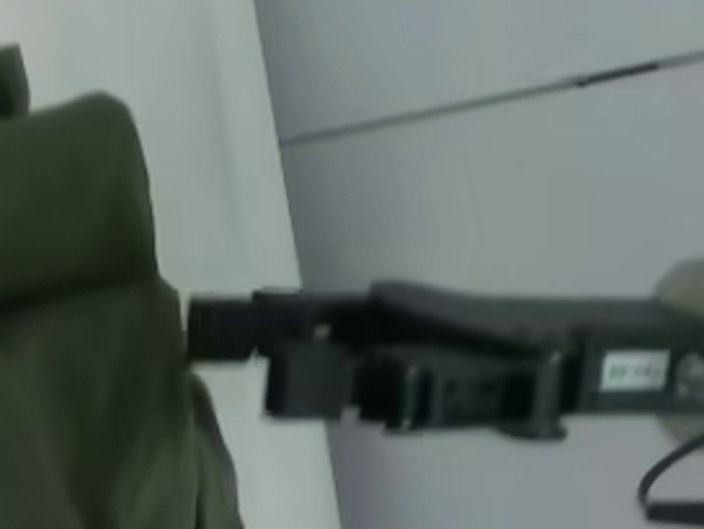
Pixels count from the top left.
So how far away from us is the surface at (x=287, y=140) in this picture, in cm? It's roughly 84.8 centimeters from the lens.
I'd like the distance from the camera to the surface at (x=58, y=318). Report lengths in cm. The surface at (x=58, y=318) sits about 40.7 centimeters away.
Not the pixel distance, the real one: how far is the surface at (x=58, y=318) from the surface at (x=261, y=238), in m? About 0.351 meters.
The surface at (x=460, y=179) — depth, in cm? I'd estimate 83.4 centimeters.
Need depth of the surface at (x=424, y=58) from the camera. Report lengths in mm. Maybe 835 millimeters.
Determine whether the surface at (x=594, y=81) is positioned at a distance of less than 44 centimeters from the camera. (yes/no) No.
